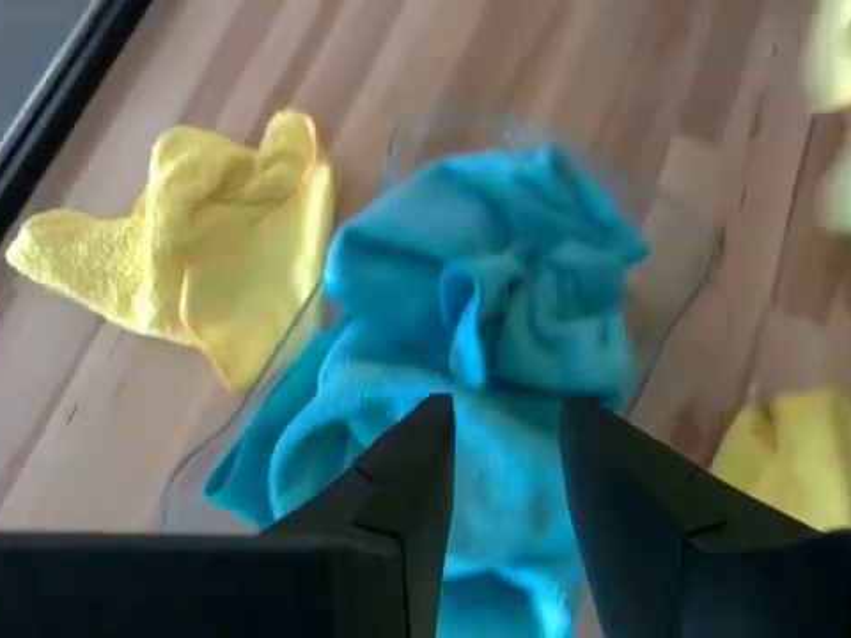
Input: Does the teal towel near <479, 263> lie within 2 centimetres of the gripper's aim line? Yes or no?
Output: yes
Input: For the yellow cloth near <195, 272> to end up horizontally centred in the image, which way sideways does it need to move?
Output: right
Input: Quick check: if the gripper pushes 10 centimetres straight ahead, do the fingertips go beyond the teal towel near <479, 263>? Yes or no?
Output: no
